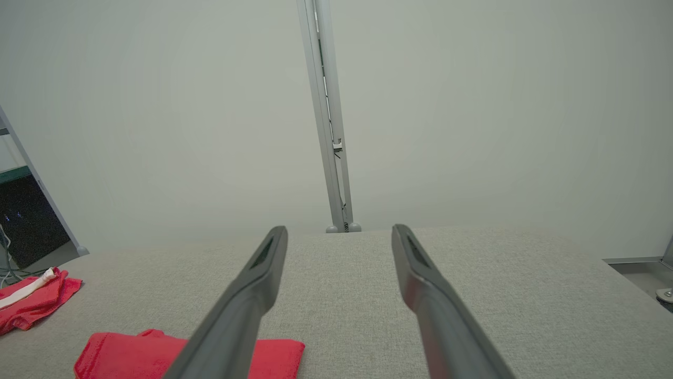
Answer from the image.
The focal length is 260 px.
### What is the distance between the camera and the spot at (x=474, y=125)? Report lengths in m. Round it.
0.66

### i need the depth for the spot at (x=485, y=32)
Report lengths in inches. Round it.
23

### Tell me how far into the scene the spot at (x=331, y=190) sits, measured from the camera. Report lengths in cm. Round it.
77

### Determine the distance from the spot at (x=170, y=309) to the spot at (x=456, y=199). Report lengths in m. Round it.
0.70

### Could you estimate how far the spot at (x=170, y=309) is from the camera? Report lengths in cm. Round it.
35

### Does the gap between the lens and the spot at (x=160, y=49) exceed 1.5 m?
nope

